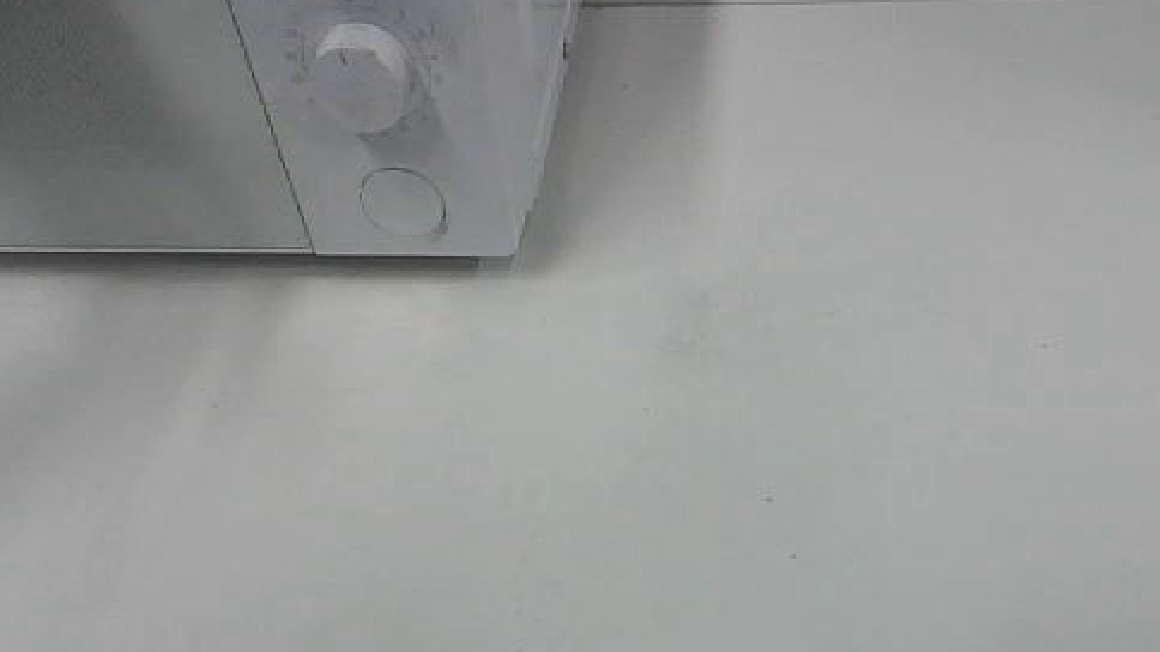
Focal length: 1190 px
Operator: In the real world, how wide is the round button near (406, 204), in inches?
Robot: Roughly 1.4 in.
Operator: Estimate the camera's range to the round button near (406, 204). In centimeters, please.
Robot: Estimated at 51.1 cm.
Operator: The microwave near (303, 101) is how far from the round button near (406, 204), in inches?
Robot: approx 2.3 in
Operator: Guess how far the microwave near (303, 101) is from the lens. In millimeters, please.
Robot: It's about 475 mm away.
